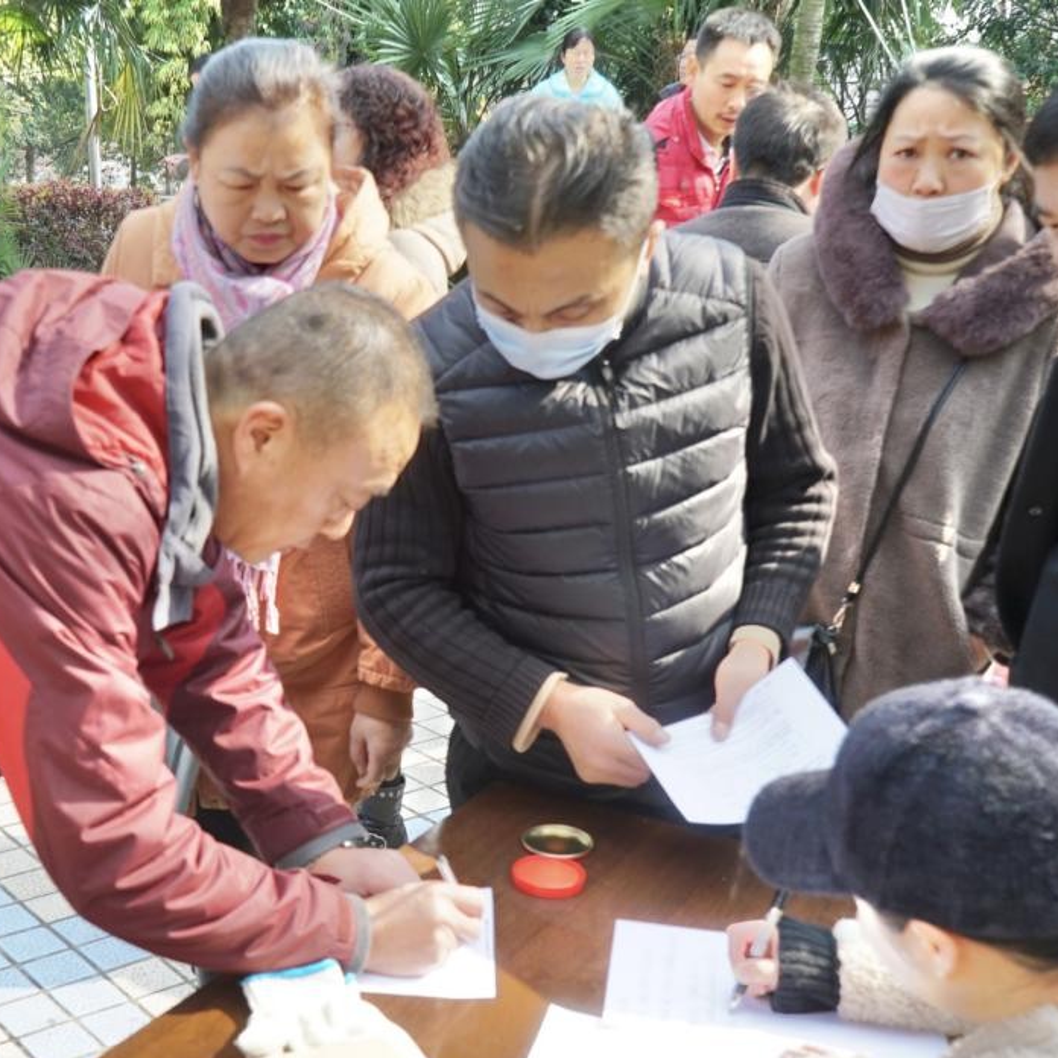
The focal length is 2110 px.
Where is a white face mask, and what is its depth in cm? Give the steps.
Position in the image: (558, 342)
Edge pixels: (499, 354), (636, 303)
Size in pixels = √((636 - 499)² + (354 - 303)²) = 146 px
True size ≈ 13.9 cm
Depth = focal length × true size / size in pixels = 2110 × 13.9 / 146 = 200.9 cm
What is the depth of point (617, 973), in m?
1.836
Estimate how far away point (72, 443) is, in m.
1.627
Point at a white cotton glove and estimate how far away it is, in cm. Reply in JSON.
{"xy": [319, 1016], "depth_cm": 171.3}
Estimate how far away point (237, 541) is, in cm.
183.6
